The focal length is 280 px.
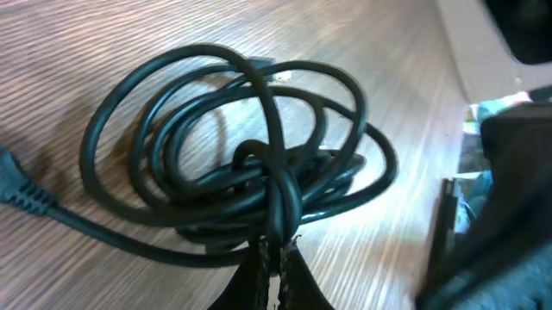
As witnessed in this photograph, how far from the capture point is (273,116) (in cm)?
10.8

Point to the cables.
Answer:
(276, 198)

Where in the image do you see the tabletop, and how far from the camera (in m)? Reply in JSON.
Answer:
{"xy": [104, 35], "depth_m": 0.142}

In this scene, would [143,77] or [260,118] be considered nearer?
[143,77]

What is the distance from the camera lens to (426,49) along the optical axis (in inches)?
21.63

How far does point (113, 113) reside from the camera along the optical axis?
14.0cm

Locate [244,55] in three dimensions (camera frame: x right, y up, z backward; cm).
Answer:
(-2.4, 7.4, -20.7)

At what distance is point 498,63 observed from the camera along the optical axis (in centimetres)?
69.0

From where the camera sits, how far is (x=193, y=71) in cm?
16.9

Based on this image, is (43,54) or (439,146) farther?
(439,146)

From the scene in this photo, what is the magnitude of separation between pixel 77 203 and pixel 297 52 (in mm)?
203

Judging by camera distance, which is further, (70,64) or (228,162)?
(228,162)

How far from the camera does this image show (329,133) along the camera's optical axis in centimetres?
27.3

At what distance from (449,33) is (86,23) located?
82.2cm

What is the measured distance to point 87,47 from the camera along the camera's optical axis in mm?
136

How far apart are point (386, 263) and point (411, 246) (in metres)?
0.079

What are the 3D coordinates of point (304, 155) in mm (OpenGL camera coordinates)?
(12, 0, -116)

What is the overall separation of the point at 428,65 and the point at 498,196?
55.0cm

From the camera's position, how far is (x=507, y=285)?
0.068 metres
